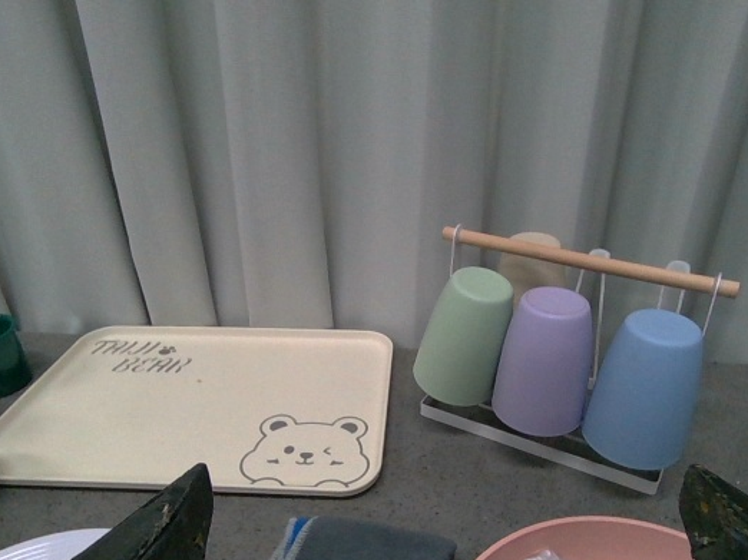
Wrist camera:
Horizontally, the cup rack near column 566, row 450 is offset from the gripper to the right.
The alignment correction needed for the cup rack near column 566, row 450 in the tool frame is 0.151 m right and 0.262 m down.
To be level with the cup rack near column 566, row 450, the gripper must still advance 0.321 m.
